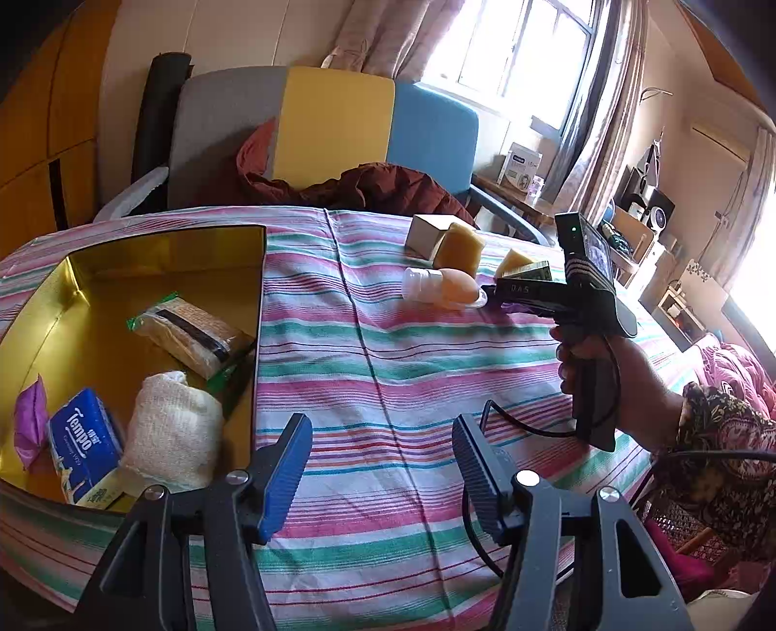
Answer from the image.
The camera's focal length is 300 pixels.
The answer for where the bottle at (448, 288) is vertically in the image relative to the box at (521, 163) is down.
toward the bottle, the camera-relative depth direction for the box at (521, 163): closer
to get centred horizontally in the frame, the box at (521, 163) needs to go left.
